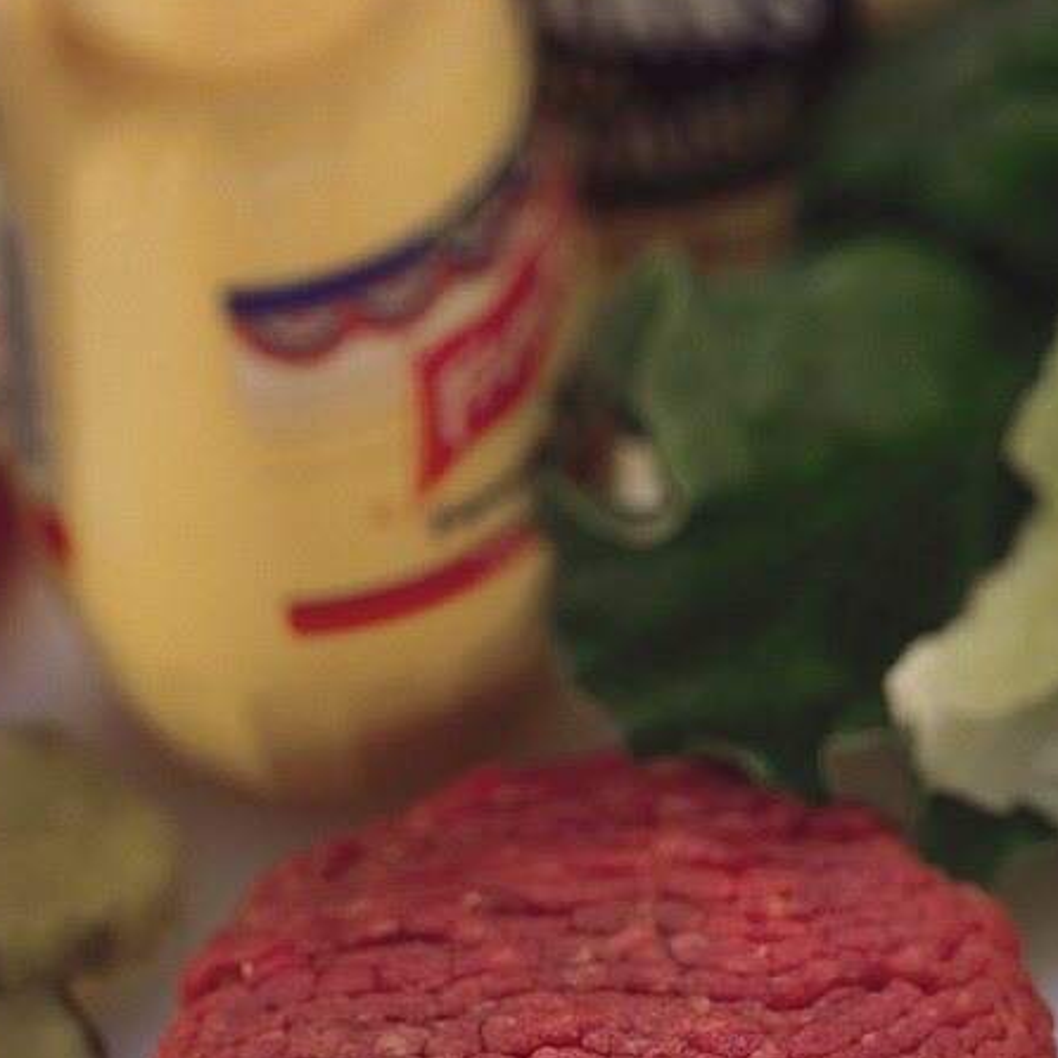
[request] Does the gap between the lens and the french's label at (425,373) exceed 1 meter?
[reply] nope
[request] Does the gap between the lens and the spot at pixel (285,805) exceed 1 meter?
[reply] nope
[request] Does the gap between the lens and the spot at pixel (1014,69) exceed 0.3 meters?
[reply] yep
[request] Does the gap between the lens and the spot at pixel (335,945) exceed 1.1 meters?
[reply] nope
[request] Does the gap between the lens and the spot at pixel (826,734) exceed 1 meter?
[reply] nope
